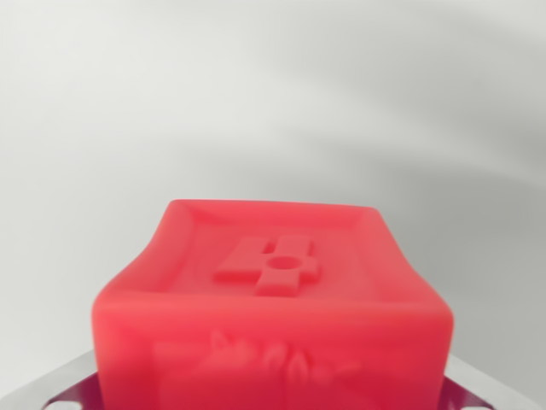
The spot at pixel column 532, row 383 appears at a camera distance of 12 in.
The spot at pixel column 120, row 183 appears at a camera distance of 10 in.
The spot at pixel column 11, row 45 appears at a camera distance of 9 in.
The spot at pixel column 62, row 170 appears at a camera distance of 10 in.
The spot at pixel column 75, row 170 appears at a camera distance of 10 in.
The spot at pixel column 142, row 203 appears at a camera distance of 10 in.
